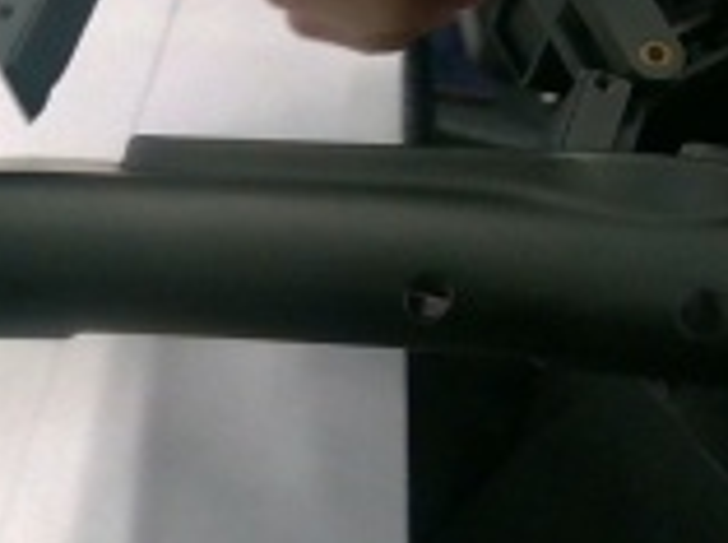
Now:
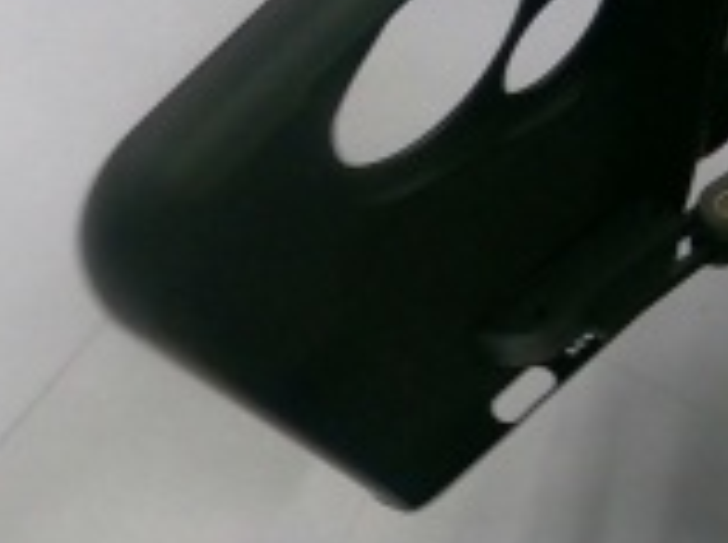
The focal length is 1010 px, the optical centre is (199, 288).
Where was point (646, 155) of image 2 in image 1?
moved
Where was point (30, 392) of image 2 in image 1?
out of view
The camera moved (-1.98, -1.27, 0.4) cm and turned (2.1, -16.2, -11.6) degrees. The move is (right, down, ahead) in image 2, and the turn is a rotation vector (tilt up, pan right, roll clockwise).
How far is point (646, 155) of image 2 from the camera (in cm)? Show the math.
Same point in image 1: it moved, so can't triangulate
Estimated depth: about 16.1 cm
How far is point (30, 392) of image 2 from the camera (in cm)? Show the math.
Same point in image 1: out of view, so can't triangulate
Estimated depth: about 28.3 cm
